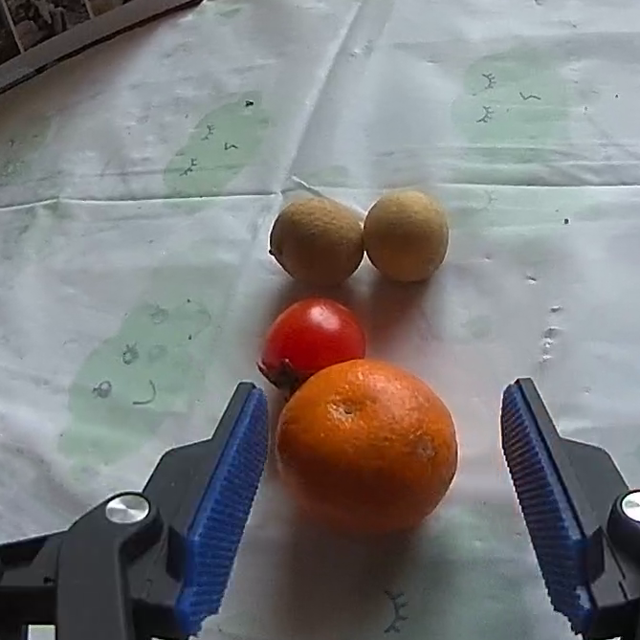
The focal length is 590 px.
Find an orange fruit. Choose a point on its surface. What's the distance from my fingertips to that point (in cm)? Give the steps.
Where the fingertips would meet: at (391, 406), depth ≈ 12.9 cm
Orange fruit: at (366, 444), depth ≈ 11.2 cm
Ahead = object depth - fingertip depth = 11.2 - 12.9 = -1.7 cm
Right of the fingertips ≈ -0.5 cm
Down from the fingertips ≈ 0.3 cm
Distance = √(ahead² + right² + down²) = √((-1.7)² + (-0.5)² + 0.3²) = 1.8 cm
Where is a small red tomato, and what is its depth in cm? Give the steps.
Location: (313, 337)
Edges: (258, 364), (354, 317)
Size in pixels = √((354 - 258)² + (364 - 317)²) = 107 px
Actual size ≈ 2.8 cm
Distance from the camera = focal length × actual size / size in pixels = 590 × 2.8 / 107 = 15.4 cm
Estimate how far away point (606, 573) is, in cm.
6.6
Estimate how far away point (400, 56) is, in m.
0.255
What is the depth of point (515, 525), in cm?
12.1
